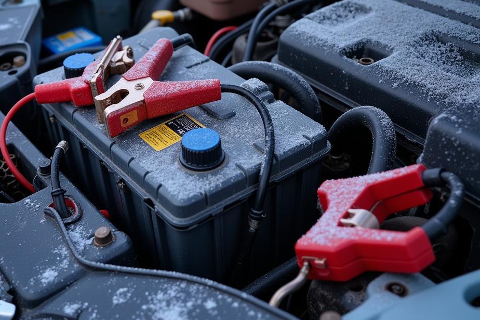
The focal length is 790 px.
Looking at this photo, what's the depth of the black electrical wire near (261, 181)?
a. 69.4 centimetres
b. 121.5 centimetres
a
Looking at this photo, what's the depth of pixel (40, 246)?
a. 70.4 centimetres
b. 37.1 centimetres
a
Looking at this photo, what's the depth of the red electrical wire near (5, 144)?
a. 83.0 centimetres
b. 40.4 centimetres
a
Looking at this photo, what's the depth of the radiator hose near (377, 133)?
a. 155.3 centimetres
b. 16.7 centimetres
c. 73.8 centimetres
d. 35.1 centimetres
c
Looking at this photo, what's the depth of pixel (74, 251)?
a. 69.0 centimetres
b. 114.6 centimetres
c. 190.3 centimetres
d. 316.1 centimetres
a
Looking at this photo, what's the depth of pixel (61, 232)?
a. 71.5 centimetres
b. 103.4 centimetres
a
